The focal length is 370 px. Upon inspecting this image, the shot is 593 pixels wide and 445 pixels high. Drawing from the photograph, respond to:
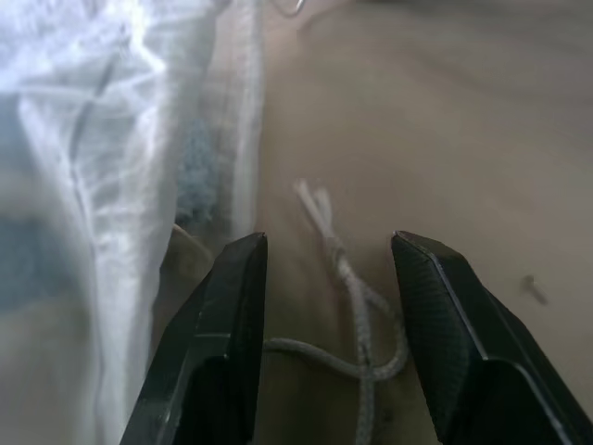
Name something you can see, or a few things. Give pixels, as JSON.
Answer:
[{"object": "blue towel", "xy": [195, 176]}, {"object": "drawstring bag", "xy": [102, 167]}]

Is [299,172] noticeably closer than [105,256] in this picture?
No

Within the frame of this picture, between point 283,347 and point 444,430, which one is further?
point 283,347

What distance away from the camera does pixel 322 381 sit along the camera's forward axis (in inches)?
3.56

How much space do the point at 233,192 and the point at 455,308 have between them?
0.074 metres

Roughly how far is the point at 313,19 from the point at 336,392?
0.531ft

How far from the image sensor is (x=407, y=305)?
0.292ft

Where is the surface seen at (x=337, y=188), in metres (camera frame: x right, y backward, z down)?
(0.013, -0.117, -0.011)

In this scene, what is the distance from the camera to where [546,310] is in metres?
0.090

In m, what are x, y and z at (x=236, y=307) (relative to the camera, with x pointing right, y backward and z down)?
(-0.011, -0.066, 0.015)

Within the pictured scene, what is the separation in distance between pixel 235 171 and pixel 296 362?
60 mm

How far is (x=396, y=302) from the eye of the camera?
97 mm

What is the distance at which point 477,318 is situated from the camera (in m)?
0.064

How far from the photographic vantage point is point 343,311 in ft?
0.318

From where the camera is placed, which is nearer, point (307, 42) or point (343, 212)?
point (343, 212)

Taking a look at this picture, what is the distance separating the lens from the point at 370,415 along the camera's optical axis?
8.4 cm

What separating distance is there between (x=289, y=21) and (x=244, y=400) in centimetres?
16.6

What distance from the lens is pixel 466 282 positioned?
71 mm
